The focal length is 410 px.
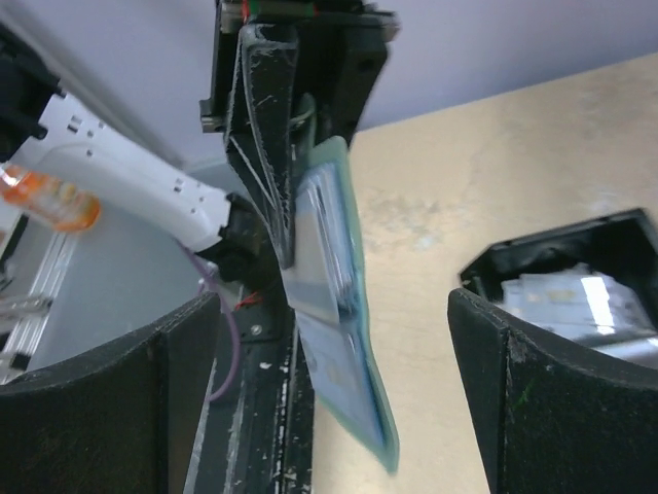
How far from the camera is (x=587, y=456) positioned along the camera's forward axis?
67 mm

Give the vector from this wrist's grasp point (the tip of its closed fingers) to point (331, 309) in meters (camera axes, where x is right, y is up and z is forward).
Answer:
(-0.001, -0.011, 0.045)

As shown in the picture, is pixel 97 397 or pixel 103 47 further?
pixel 103 47

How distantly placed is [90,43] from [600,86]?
73.2 cm

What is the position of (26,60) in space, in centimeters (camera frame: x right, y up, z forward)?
(-25.0, 15.5, 32.3)

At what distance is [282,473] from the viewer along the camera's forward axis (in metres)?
0.459

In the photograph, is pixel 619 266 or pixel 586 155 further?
pixel 586 155

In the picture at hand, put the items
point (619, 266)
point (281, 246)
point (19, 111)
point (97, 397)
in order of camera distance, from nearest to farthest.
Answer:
point (97, 397), point (281, 246), point (19, 111), point (619, 266)

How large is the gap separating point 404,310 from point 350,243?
337mm

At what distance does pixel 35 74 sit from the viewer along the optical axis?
324 millimetres

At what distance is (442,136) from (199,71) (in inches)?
15.35

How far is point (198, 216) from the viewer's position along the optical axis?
43.5 cm

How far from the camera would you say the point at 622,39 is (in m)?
0.554

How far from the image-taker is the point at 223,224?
1.501 feet

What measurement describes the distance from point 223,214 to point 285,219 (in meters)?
0.273

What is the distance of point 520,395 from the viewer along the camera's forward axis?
0.090m

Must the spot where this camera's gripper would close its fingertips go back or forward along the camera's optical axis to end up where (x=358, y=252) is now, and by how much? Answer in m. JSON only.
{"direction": "forward", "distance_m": 0.029}

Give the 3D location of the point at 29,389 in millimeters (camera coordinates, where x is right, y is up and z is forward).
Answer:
(-46, -21, 60)

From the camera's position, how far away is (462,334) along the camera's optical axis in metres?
0.130

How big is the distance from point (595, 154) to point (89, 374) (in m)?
0.584

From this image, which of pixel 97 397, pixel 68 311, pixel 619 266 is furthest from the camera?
pixel 68 311

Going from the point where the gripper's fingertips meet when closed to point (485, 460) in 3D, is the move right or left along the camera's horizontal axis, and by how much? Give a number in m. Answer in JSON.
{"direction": "right", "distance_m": 0.043}

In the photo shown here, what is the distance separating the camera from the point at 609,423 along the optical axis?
2.38 inches

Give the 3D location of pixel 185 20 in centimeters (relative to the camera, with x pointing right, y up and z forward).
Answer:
(-21.0, 32.5, 55.8)

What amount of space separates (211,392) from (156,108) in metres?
0.486

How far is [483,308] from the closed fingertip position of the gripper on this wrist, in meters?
0.055

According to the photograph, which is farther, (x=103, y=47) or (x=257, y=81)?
(x=103, y=47)
